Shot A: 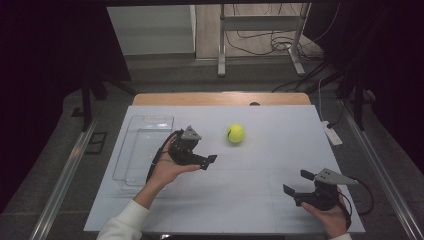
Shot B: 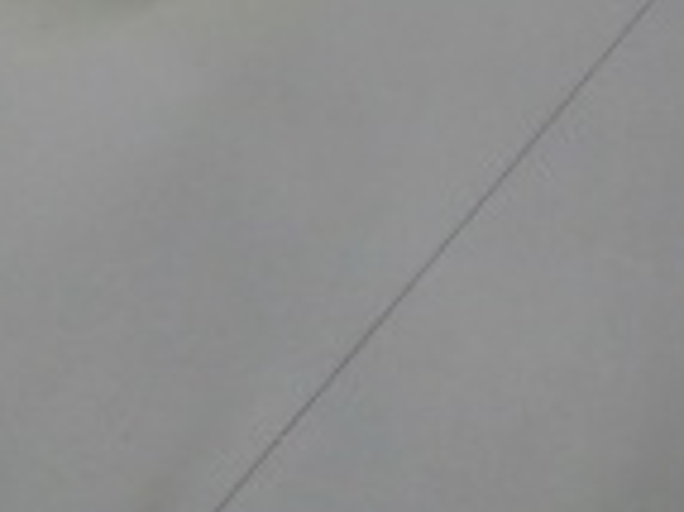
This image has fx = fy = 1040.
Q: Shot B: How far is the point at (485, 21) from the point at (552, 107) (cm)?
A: 2.7 centimetres
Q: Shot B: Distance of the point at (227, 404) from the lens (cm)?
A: 19.8 centimetres
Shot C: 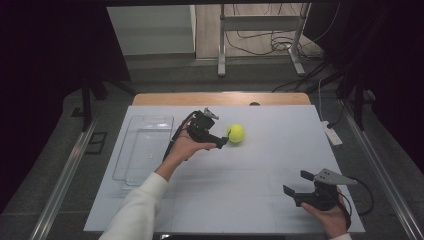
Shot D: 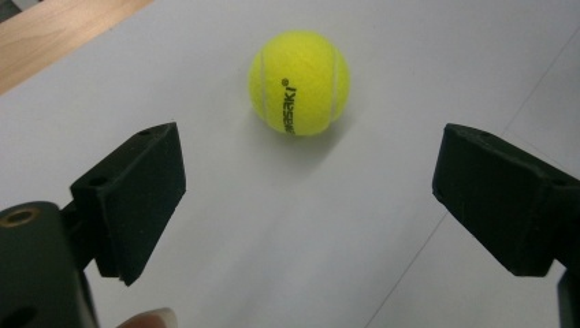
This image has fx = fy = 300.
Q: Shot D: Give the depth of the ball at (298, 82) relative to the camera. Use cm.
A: 16.5 centimetres
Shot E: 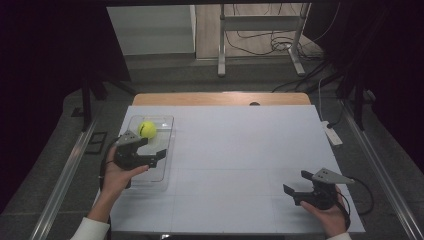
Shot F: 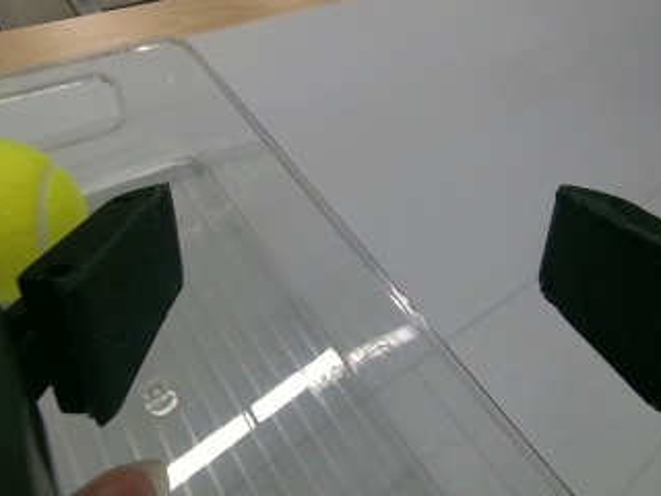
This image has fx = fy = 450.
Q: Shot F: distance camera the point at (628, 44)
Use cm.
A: 43.2 centimetres
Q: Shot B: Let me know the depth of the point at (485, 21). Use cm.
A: 24.8 centimetres
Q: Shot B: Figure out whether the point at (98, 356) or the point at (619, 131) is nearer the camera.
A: The point at (98, 356)
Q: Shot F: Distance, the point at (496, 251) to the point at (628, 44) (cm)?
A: 33.3 centimetres
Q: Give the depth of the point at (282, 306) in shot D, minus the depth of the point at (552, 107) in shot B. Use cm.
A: -6.9 centimetres
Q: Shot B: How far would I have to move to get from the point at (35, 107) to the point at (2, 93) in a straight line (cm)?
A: 0.8 centimetres
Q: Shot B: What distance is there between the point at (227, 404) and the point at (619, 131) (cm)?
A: 11.1 centimetres
